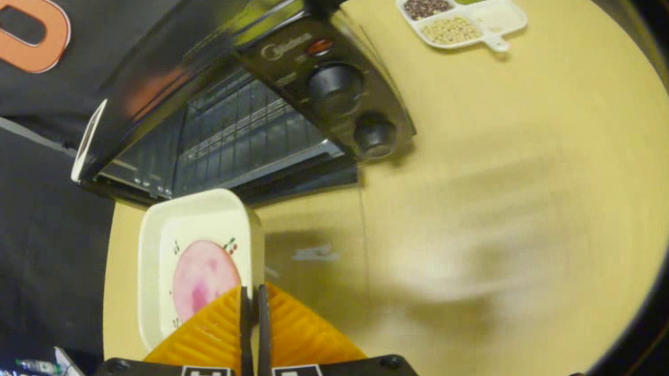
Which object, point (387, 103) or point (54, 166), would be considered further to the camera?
point (54, 166)

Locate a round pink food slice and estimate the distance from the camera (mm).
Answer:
[203,277], 166 mm

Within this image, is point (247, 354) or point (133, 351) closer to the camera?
point (247, 354)

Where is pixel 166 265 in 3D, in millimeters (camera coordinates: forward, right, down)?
(189, -127, 72)

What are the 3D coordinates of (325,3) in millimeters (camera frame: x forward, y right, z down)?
(161, 5, -141)

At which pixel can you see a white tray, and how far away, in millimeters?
(194, 242), 179 millimeters

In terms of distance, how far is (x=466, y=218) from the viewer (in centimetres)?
25.4

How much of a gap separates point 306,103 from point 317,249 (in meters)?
0.187

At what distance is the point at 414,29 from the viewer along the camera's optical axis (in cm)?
35.3

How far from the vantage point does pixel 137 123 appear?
0.199 meters

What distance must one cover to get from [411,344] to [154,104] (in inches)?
13.07

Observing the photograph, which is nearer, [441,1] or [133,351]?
[441,1]

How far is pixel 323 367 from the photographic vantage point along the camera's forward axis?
72mm

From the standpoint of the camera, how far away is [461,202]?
0.857 ft

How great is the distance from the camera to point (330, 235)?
314 millimetres

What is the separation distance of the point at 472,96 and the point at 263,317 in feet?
1.020

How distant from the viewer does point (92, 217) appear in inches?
31.23

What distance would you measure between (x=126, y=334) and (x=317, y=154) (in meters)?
0.622

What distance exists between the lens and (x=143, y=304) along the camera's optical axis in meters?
0.171
